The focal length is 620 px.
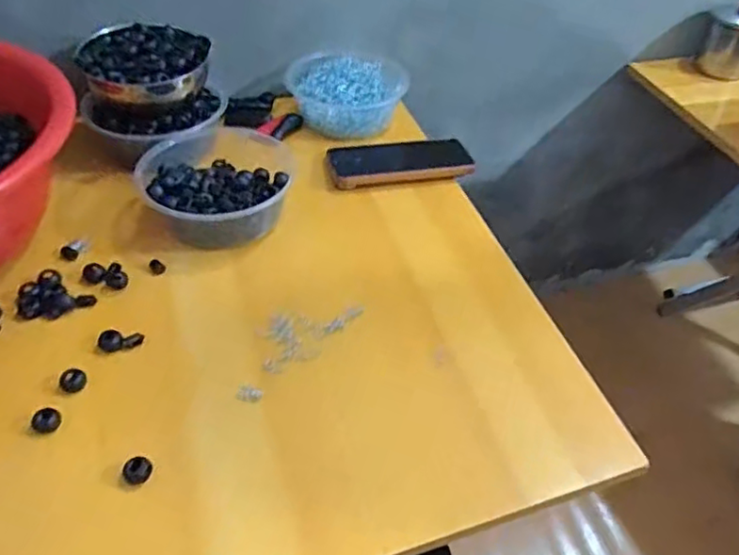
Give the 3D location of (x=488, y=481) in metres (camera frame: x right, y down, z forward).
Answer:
(0.085, 0.146, 0.439)

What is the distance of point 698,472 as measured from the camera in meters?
1.020

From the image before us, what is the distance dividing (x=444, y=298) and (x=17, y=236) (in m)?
0.380

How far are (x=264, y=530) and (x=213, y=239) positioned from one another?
28.6 cm

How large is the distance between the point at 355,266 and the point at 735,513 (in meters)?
0.801

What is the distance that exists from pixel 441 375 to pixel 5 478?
30.7 cm

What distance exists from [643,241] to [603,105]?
0.372m

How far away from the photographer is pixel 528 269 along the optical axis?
3.923 ft

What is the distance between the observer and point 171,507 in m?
0.420

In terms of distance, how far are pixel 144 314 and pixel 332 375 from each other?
16.9 cm

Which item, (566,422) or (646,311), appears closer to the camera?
(566,422)

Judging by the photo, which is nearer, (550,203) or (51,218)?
(51,218)

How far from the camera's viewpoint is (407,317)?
0.545m

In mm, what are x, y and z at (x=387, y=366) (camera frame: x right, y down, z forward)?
(15, 72, 503)

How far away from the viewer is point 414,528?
16.48 inches

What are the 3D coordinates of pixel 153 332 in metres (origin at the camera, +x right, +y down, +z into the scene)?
(-0.173, 0.044, 0.522)

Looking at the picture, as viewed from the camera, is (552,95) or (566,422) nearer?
(566,422)

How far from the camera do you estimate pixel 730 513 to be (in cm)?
95.9

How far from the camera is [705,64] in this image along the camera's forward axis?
92.6 centimetres

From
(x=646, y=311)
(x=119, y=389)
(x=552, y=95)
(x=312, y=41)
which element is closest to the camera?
(x=119, y=389)

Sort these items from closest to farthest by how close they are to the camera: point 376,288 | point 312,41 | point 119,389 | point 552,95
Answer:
1. point 119,389
2. point 376,288
3. point 312,41
4. point 552,95

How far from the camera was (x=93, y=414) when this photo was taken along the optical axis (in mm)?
465

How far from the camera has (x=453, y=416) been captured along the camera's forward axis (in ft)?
1.547
